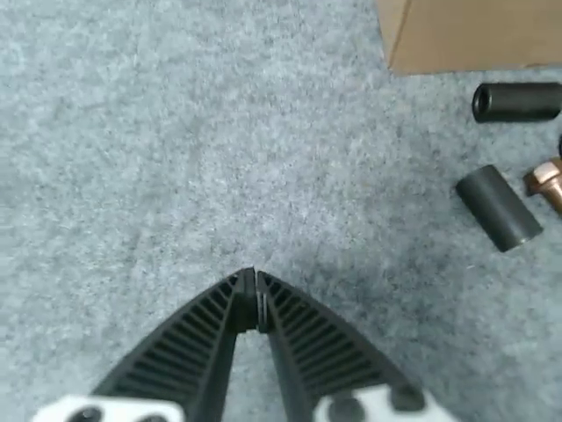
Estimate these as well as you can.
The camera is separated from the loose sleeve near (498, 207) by 16.1 centimeters.
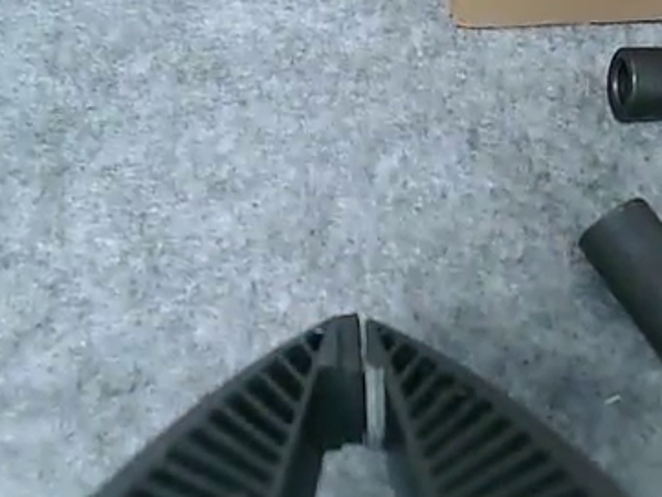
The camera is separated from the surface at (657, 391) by 17.5 centimeters.
